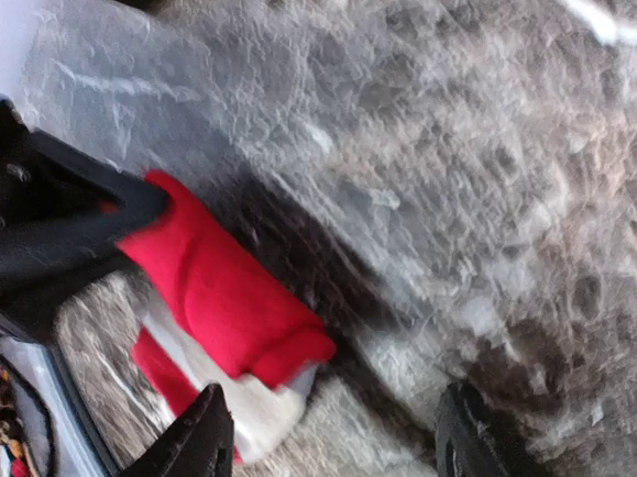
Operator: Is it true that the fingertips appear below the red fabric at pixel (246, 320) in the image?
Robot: Yes.
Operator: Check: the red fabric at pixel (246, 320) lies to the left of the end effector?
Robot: Yes.
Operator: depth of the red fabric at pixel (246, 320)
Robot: 9.2 centimeters.
